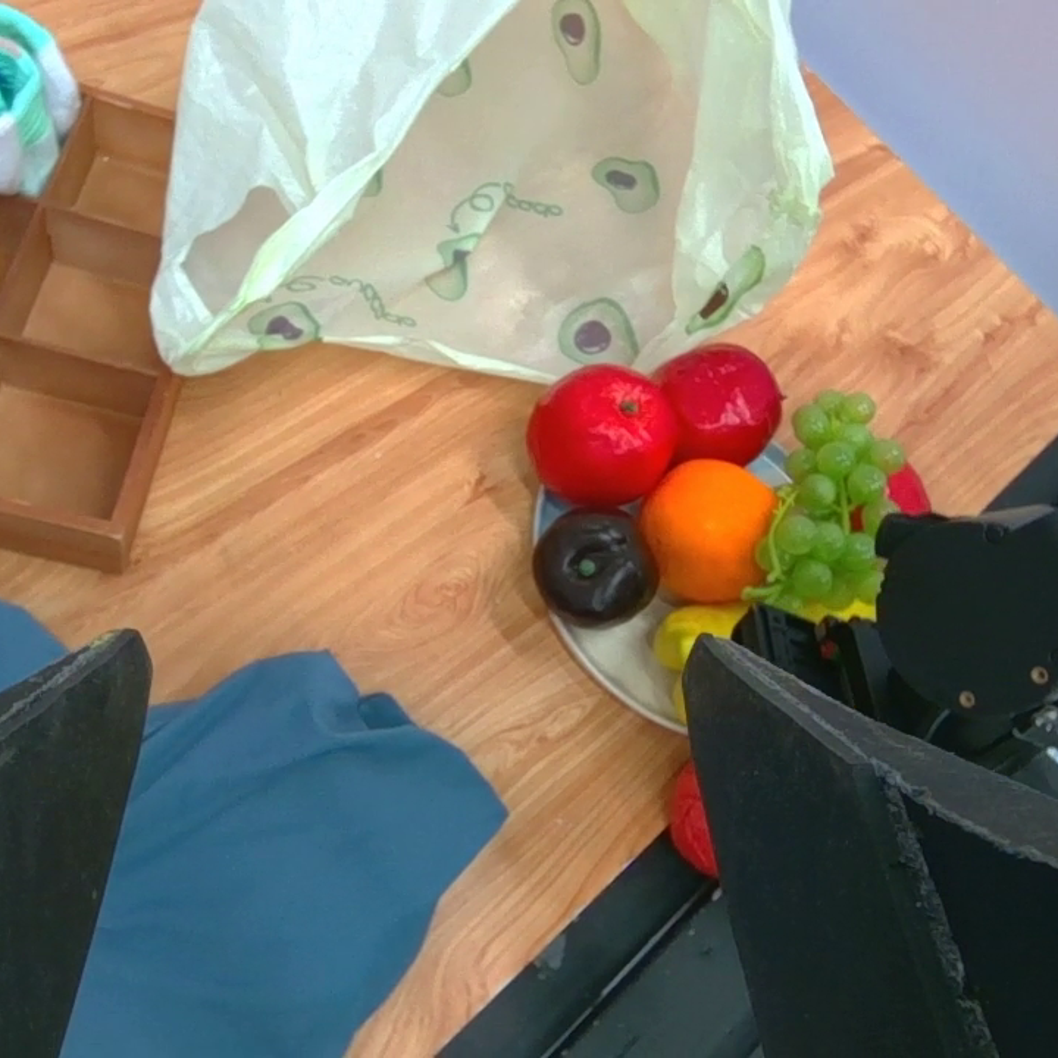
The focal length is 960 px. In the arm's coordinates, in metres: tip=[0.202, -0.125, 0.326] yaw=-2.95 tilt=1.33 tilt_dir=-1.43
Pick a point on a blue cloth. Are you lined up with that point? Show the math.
Blue cloth: at (284, 839)
Where the gripper would land if lowered vertically: (261, 866)
Offset right in the image ≈ 0.009 m
Offset up in the image ≈ 0.011 m
Image right, in the arm's axes = (cos(yaw), sin(yaw)) = (cos(-2.95), sin(-2.95)) = (-0.982, -0.190)
Image up, in the arm's axes = (-sin(yaw), cos(yaw)) = (0.190, -0.982)
Move = offset right × image right + offset up × image up = 0.009 × (-0.982, -0.190) + 0.011 × (0.190, -0.982) = (-0.007, -0.013) m
Goal = tip + move = (0.202, -0.125) + (-0.007, -0.013) = (0.195, -0.138) m
Distance to move = √((-0.007)² + (-0.013)²) = 0.015 m
Lined up (within 0.02 m)? 0.015 < 0.02, so yes
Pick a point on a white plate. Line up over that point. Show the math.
White plate: at (591, 654)
Where the gripper would land if lowered vertically: (261, 866)
Offset right in the image ≈ 0.169 m
Offset up in the image ≈ 0.119 m
Image right, in the arm's axes = (cos(yaw), sin(yaw)) = (cos(-2.95), sin(-2.95)) = (-0.982, -0.190)
Image up, in the arm's axes = (-sin(yaw), cos(yaw)) = (0.190, -0.982)
Move = offset right × image right + offset up × image up = 0.169 × (-0.982, -0.190) + 0.119 × (0.190, -0.982) = (-0.143, -0.149) m
Goal = tip + move = (0.202, -0.125) + (-0.143, -0.149) = (0.059, -0.274) m
Distance to move = √((-0.143)² + (-0.149)²) = 0.207 m
Lined up before moving (within 0.02 m)? 0.207 ≥ 0.02, so no
